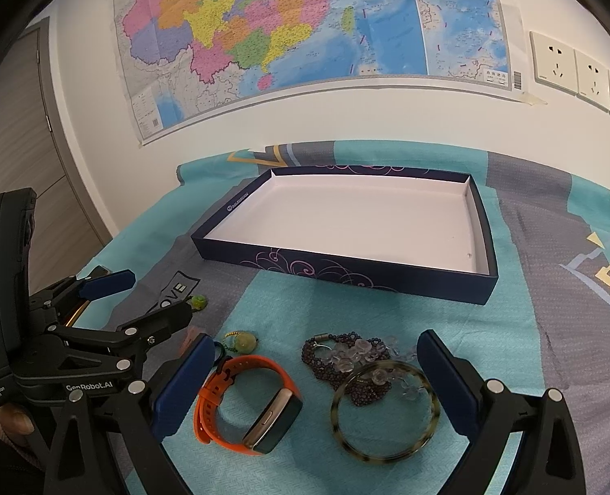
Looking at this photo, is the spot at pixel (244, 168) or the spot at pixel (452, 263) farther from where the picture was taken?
the spot at pixel (244, 168)
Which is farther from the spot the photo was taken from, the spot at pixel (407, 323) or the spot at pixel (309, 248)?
the spot at pixel (309, 248)
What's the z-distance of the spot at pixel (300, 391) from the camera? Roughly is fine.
roughly 139 mm
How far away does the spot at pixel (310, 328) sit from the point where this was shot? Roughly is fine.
roughly 177 mm
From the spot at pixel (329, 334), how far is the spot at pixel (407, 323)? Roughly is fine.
roughly 56 mm
